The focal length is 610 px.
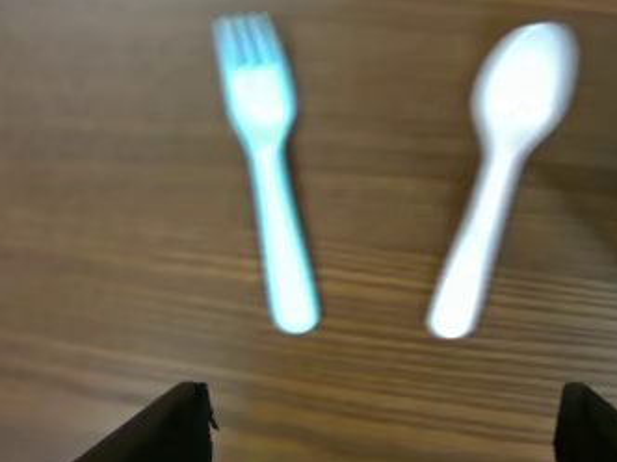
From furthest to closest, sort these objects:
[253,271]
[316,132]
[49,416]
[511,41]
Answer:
1. [49,416]
2. [253,271]
3. [316,132]
4. [511,41]

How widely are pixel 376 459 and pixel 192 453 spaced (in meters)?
0.292

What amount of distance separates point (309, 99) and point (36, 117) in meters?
0.121

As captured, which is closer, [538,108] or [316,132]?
[538,108]

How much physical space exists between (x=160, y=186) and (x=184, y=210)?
15mm

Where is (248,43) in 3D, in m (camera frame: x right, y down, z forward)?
(-0.023, -0.075, 0.241)

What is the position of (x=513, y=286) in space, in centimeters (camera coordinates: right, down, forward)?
(10.0, 2.7, 28.5)

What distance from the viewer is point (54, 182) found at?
0.961ft

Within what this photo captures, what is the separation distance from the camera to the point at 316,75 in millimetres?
247

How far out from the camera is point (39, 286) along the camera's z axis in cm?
32.7

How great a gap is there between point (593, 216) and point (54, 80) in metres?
0.242

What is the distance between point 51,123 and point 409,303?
0.183m

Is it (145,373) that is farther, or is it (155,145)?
(145,373)

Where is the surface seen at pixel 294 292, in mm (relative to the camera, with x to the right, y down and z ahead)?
(-6, 29, 298)

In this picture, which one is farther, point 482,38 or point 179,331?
point 179,331

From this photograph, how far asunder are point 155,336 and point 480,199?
0.185 m

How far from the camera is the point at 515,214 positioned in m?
0.265

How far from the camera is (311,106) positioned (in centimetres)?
25.4

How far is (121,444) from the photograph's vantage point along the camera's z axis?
0.076 m

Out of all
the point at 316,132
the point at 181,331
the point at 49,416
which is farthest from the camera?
the point at 49,416

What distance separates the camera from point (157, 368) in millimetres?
345

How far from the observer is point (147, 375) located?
1.143 feet

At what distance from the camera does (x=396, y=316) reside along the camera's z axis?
304mm
